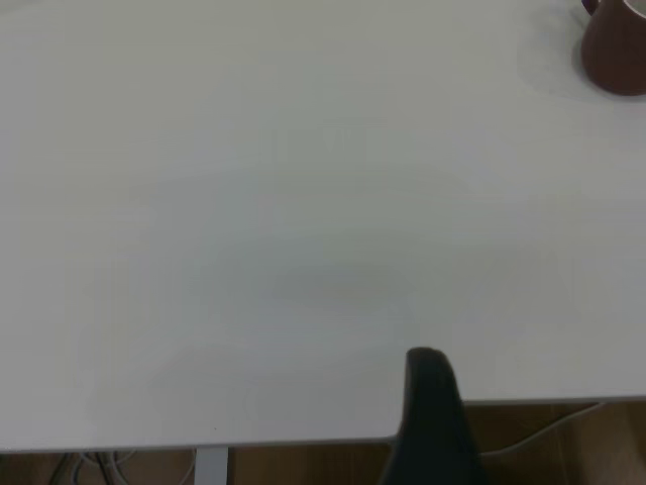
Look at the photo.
- Let me know the depth of the spot at 619,177. (in mm) Just the number.
= 541
- Compute the depth of the spot at 400,97 in camera coordinates. (in mm) Just the number.
= 580
- Find the distance between the spot at 579,263 and the camera. (in mm) Just the number.
= 510
- Camera-to-spot at 288,98 range, in mm? Just the number.
= 582
